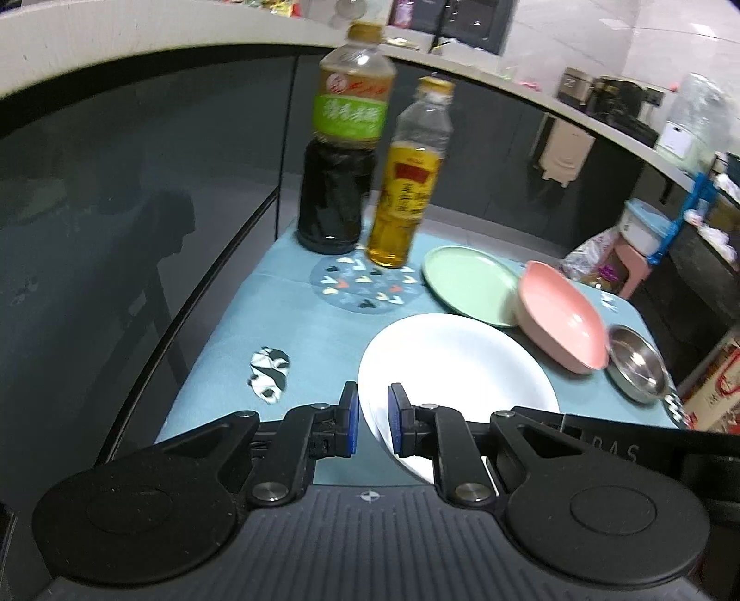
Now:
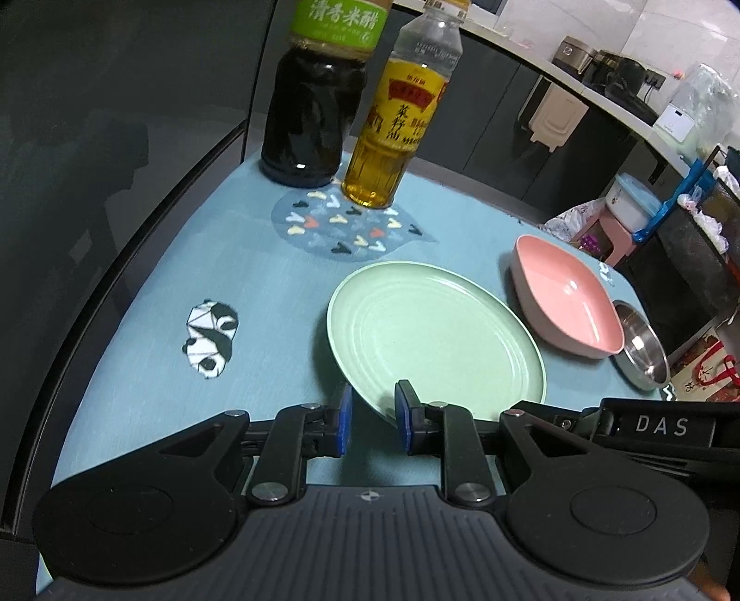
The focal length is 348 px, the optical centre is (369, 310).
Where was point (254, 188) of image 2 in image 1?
[294, 256]
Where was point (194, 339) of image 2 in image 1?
[257, 375]
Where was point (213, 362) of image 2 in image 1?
[272, 392]
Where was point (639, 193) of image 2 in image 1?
[649, 216]
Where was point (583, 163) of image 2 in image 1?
[596, 194]
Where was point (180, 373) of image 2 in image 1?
[248, 399]
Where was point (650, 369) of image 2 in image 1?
[651, 382]
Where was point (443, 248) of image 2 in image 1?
[452, 296]
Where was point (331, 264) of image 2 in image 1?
[360, 317]
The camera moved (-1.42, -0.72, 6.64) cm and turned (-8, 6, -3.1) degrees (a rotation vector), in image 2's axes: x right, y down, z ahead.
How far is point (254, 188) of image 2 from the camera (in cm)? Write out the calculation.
In image 1: (294, 256)
Lens distortion: too large to triangulate
Estimated depth ≈ 27.4 cm
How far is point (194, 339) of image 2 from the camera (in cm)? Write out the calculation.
In image 1: (257, 375)
Lens distortion: too large to triangulate
Estimated depth ≈ 17.6 cm
